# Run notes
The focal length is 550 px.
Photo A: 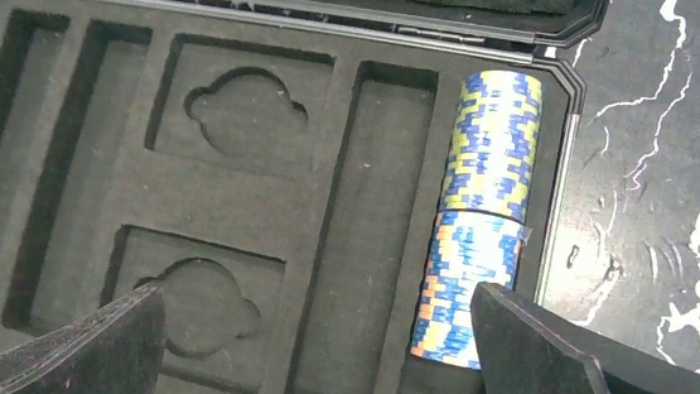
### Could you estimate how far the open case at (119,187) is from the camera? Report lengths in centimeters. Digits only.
28.3

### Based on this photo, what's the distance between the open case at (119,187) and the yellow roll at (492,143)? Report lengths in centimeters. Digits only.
18.7

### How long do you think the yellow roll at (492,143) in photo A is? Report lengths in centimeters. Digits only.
6.5

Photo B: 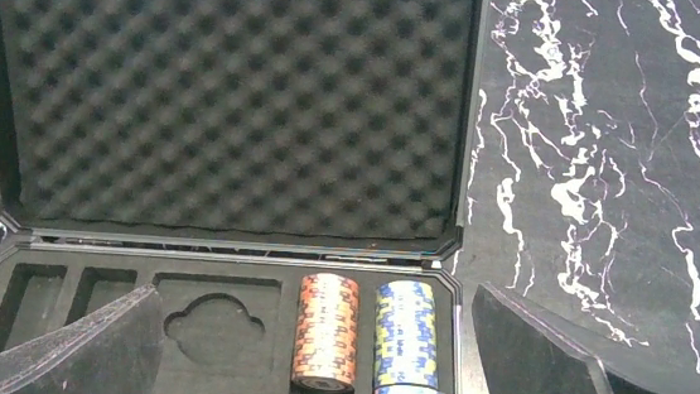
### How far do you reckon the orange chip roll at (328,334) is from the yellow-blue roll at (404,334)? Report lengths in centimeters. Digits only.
4.7

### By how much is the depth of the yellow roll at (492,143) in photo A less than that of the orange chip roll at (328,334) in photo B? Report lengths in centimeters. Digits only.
9.6

